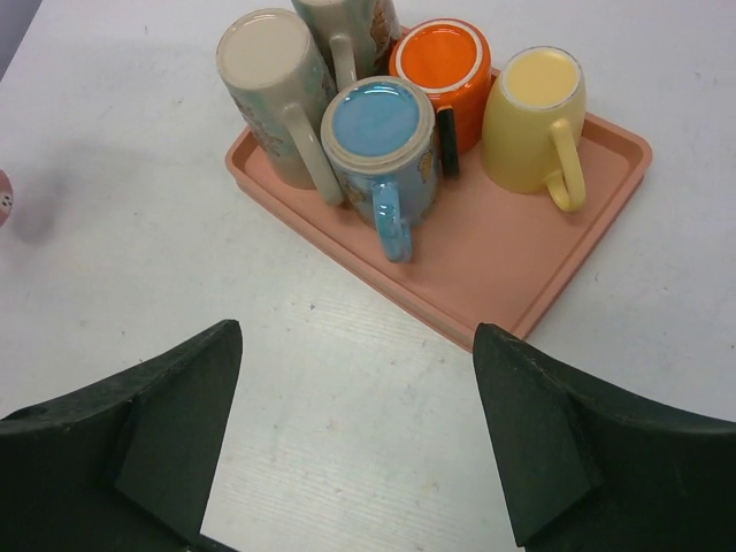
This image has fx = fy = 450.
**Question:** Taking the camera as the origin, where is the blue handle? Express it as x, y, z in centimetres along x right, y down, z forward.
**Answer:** 2.1, -3.0, 33.1

